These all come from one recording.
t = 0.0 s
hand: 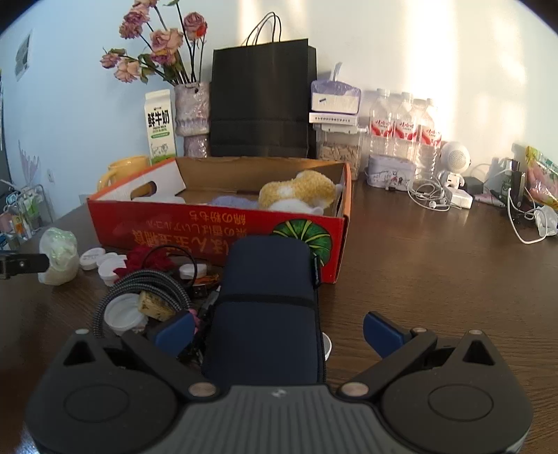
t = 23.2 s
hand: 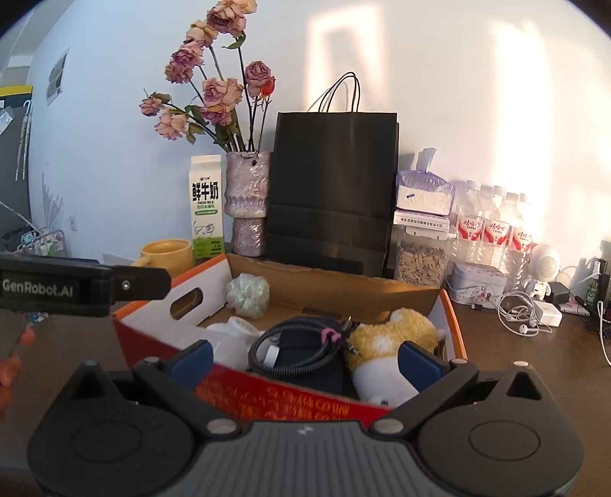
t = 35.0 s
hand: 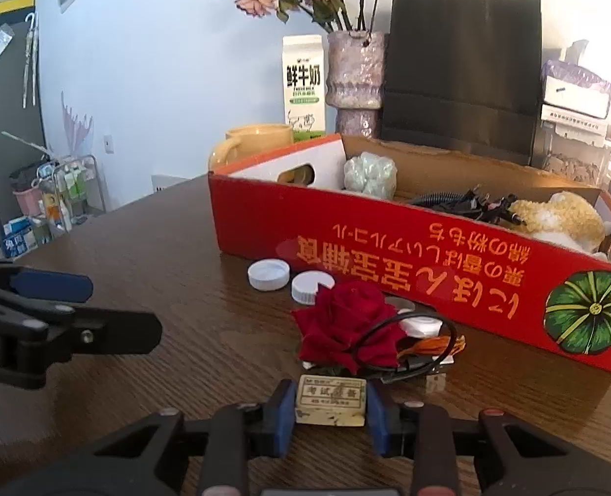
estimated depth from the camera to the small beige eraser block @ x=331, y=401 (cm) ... 13.9
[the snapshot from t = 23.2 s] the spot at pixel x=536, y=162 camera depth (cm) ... 43.2
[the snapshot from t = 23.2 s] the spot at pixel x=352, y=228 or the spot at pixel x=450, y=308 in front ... spot at pixel x=450, y=308
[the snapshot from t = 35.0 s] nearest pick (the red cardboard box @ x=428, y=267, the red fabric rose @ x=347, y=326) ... red fabric rose
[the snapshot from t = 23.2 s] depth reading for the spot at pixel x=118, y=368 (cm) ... 26.4
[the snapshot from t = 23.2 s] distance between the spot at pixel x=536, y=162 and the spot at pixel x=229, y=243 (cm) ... 77.7
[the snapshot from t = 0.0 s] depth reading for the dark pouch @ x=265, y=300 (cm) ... 16.7
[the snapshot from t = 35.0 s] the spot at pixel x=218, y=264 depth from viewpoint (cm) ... 29.9
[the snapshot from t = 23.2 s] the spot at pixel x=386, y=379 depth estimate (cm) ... 22.3
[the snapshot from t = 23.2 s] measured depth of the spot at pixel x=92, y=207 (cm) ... 105.3
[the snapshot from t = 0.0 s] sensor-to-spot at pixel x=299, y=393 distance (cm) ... 5.4
